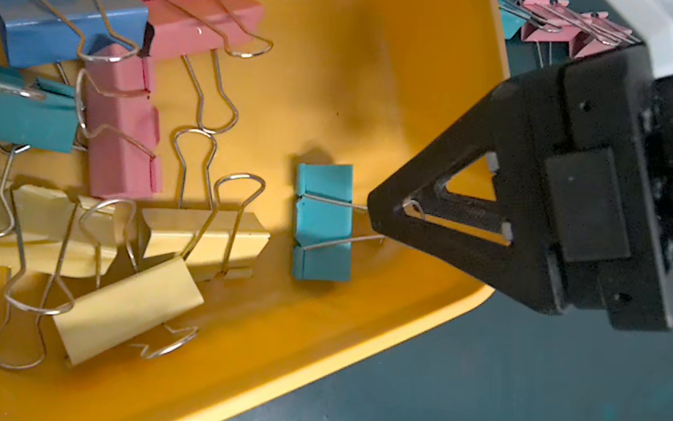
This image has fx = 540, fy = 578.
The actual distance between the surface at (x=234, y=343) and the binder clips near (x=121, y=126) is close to 0.085 m.
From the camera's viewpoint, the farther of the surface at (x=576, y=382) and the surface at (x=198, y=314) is the surface at (x=576, y=382).
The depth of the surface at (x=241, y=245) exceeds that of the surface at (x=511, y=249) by 0.040 m.
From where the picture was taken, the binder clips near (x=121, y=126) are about 0.188 m away.
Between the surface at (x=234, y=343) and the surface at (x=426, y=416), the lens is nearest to the surface at (x=234, y=343).
